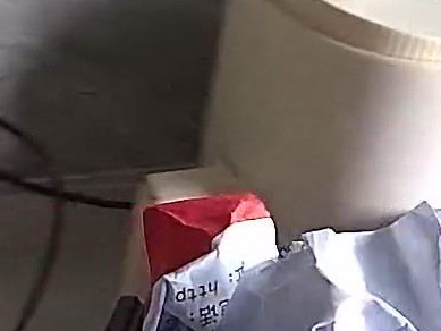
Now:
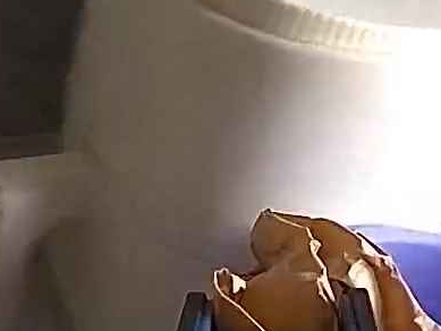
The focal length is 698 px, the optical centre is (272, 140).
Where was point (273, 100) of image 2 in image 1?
[382, 105]
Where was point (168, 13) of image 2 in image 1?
[295, 43]
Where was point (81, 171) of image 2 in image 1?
[224, 180]
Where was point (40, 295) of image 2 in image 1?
hidden
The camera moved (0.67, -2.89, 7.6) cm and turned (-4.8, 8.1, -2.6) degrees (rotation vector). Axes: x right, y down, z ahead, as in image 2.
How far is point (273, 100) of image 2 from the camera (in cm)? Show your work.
Match in image 1: (382, 105)
Lens distortion: small
With the camera's turn undone = (382, 105) rotated by (4.8, -8.1, 2.6) degrees = (286, 50)
Disparity in y = 50 - 100 = -50 px
Pixels from centre = 50 - 140 = -90 px
Depth = (focal length × move down - pixels from centre × move ahead) / disparity = (698 × (-2.89) - (-90) × 7.6) / (-50) = (-2017.22 - (-684)) / (-50) = -1333.22 / (-50) = 26.7 cm
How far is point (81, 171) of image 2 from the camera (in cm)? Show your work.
Match in image 1: (224, 180)
Lens distortion: too large to triangulate
Depth by eye ≈ 33.8 cm
